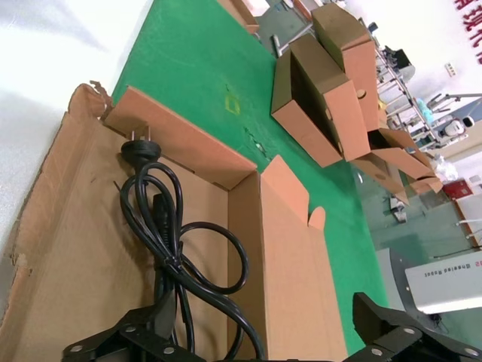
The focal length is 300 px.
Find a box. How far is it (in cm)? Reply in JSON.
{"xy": [334, 90], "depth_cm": 49.1}
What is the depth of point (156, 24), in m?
0.44
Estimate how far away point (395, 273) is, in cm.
201.5
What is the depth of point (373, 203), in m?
3.25
